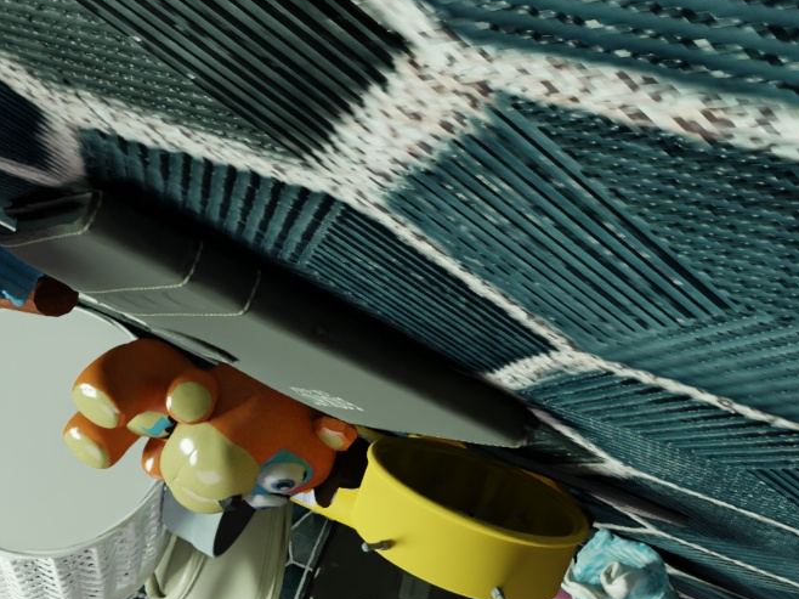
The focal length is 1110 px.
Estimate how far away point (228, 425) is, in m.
0.591
